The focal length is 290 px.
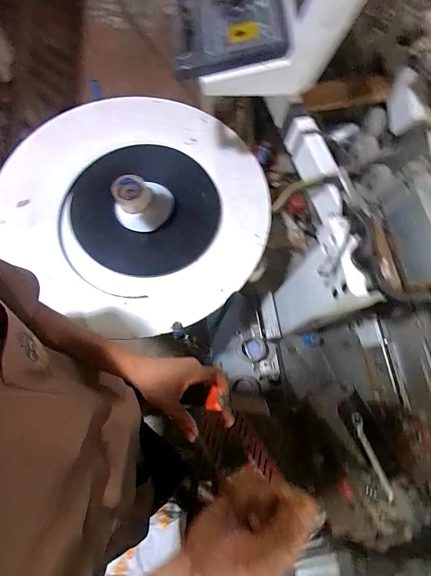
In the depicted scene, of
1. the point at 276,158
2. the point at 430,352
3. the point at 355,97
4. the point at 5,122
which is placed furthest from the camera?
the point at 5,122

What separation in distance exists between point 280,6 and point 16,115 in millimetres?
1765

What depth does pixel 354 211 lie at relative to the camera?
1.909 ft

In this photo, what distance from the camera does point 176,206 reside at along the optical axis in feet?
2.75

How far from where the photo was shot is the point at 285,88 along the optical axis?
25.41 inches

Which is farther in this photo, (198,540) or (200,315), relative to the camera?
(200,315)

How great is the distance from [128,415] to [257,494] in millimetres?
284

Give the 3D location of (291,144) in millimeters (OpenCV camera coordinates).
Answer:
(183, -345, 716)

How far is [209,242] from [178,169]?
0.25 m

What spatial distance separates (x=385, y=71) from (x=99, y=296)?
86.8 centimetres

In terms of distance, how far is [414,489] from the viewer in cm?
53.6

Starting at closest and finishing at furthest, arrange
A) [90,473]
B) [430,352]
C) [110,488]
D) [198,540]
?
[198,540] → [90,473] → [110,488] → [430,352]

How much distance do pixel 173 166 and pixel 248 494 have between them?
32.45 inches

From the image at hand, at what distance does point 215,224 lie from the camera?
82.6cm

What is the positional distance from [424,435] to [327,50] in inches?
30.74

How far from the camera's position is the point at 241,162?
875 mm

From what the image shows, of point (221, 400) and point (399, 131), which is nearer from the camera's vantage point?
point (221, 400)

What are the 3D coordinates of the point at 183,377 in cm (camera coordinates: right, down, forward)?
(-4.7, 13.0, 42.2)

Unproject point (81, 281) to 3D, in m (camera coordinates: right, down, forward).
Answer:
(-0.348, -0.016, 0.745)

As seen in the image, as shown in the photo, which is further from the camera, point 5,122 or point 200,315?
point 5,122

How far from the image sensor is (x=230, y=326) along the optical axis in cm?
101.4

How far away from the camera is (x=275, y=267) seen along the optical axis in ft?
3.71

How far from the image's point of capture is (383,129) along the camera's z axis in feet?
2.63
